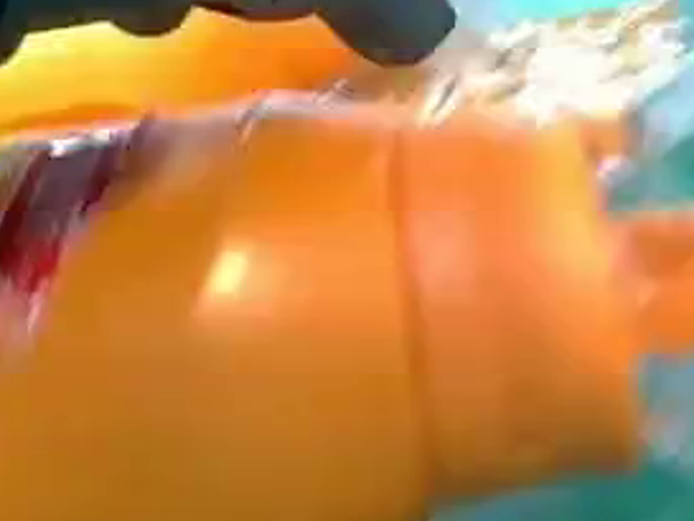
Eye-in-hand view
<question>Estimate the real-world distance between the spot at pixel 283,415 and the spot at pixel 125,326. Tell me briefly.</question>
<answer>~0.023 m</answer>
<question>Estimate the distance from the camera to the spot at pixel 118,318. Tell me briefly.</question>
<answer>Maybe 0.135 m.</answer>
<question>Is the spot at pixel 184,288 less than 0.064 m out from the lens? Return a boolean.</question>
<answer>false</answer>
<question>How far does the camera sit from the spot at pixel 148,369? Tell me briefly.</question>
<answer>Maybe 0.134 m.</answer>
